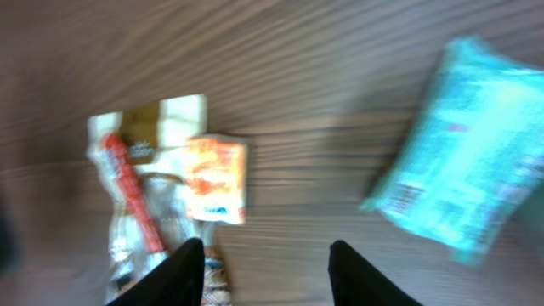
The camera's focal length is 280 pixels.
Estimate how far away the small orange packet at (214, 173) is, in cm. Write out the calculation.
Actual size ≈ 7.6 cm
Endpoints: (212, 221), (216, 134)
Size in the image = √((216 - 212)² + (221 - 134)²) = 87 px
Depth = focal length × actual size / size in the image = 280 × 7.6 / 87 = 24.5 cm
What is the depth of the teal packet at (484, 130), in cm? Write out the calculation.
Actual size ≈ 12.0 cm
Endpoints: (428, 237), (521, 63)
Size in the image = √((521 - 428)² + (237 - 63)²) = 197 px
Depth = focal length × actual size / size in the image = 280 × 12.0 / 197 = 17.1 cm
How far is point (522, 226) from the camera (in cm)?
18.4
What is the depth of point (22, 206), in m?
0.422
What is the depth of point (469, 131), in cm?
16.3
